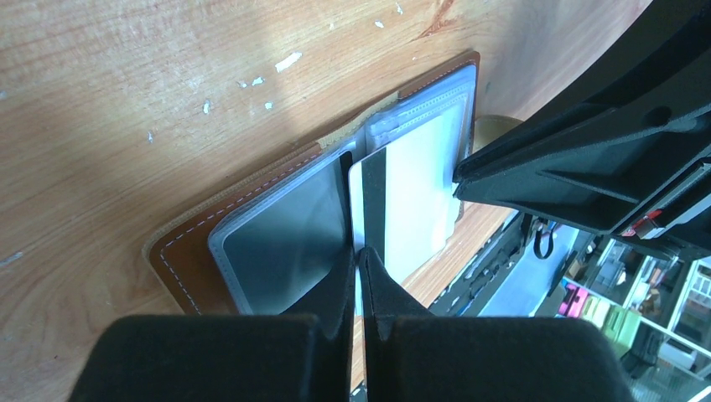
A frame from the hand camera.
**Question:** Which way, right or left, must a person slide the white credit card at (411, 188) in this image to put it in line with the gripper?
**Answer:** Left.

**Question:** Which lateral side of the card holder at (189, 243), as seen in the photo, are the fingertips on?
**Answer:** Right.

**Question:** To get to the card holder at (189, 243), which way along the depth axis does the white credit card at (411, 188) move, closer to the camera or farther from it?
**Answer:** Closer.

